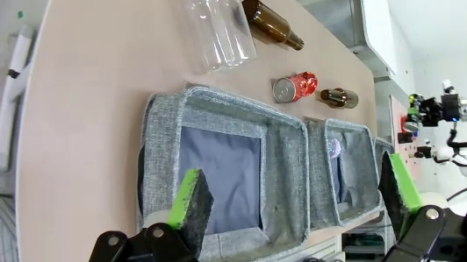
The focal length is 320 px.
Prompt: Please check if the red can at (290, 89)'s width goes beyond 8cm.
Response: no

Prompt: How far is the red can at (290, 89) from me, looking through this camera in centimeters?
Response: 61.2cm

